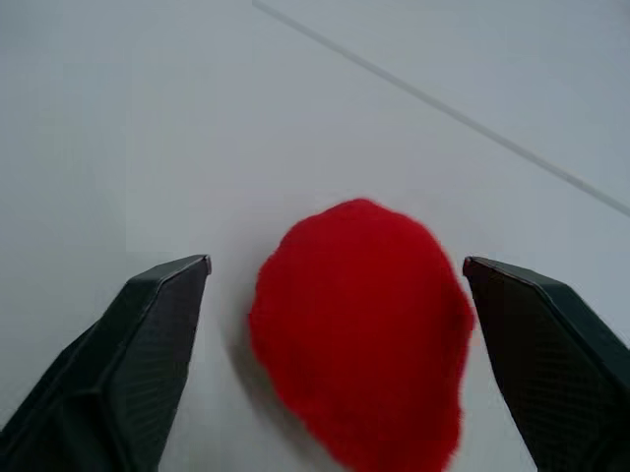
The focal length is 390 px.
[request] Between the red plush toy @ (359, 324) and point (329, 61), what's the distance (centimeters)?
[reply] 19.7
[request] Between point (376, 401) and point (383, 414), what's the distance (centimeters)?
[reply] 0.3
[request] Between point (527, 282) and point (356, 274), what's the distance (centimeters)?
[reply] 3.8
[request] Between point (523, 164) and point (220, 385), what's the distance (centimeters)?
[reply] 20.6
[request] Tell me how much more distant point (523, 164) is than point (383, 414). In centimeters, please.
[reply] 13.8
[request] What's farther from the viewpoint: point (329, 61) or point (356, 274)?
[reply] point (329, 61)
